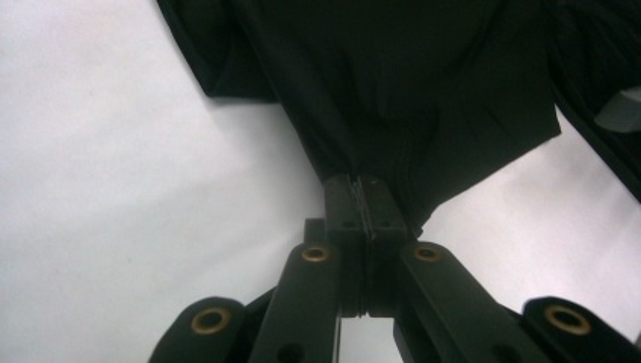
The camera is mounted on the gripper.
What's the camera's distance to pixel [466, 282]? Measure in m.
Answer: 0.061
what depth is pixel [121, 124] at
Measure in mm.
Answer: 120
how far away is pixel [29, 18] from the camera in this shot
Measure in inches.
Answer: 4.7
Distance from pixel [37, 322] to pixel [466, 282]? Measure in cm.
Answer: 12.0
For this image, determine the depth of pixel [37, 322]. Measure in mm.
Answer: 97
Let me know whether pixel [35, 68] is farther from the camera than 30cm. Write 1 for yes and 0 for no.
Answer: 0
